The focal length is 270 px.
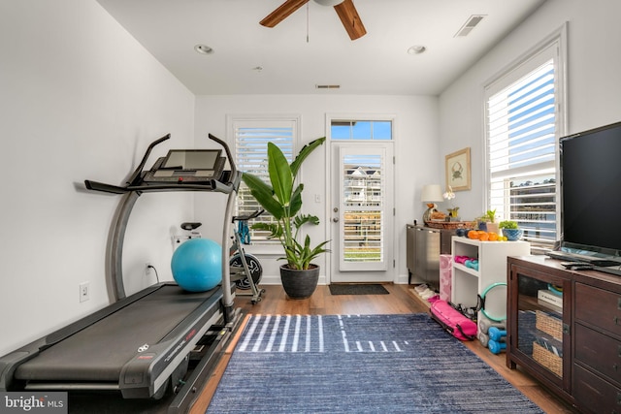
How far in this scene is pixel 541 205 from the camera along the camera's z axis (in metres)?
2.28

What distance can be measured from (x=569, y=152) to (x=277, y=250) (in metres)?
3.27

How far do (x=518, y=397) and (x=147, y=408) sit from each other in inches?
82.5

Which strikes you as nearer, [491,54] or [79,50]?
[79,50]

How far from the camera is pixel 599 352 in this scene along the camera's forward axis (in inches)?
51.5

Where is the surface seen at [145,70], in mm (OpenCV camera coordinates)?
(-1742, -1441, 2857)

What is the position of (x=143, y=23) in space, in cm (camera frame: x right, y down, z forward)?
(-152, -167, 246)

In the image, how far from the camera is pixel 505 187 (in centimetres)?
274

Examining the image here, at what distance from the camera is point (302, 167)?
4.00 m

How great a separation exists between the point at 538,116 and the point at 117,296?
12.5 ft

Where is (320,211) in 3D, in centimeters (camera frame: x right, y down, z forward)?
(15, 7, 400)

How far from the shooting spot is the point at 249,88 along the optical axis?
12.5 ft

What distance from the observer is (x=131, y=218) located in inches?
104

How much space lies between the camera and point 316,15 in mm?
2342

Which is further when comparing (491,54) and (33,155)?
(491,54)

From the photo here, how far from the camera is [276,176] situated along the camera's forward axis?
131 inches

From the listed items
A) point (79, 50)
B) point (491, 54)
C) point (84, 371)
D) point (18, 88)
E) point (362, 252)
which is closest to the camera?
point (84, 371)

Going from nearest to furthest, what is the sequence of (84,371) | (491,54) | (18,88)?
(84,371)
(18,88)
(491,54)

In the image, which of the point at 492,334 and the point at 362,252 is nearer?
the point at 492,334

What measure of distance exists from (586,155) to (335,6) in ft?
5.98

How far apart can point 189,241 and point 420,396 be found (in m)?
2.03

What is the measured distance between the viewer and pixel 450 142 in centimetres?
373

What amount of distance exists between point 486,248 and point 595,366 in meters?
1.03
